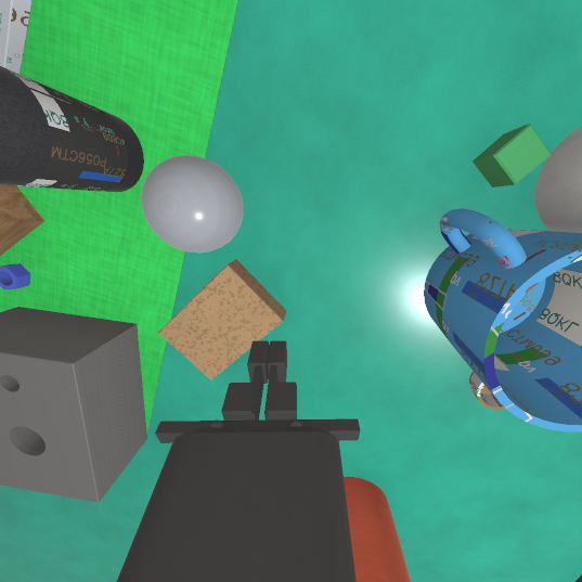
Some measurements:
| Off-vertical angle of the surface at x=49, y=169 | 1 deg |
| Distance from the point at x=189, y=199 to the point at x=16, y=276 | 190mm |
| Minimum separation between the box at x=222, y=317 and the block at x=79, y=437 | 32mm |
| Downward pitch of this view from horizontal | 69 deg |
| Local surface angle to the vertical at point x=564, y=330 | 3 deg |
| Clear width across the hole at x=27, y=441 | 28mm |
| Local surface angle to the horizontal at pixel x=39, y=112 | 89 deg |
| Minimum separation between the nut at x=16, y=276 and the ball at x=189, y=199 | 147mm |
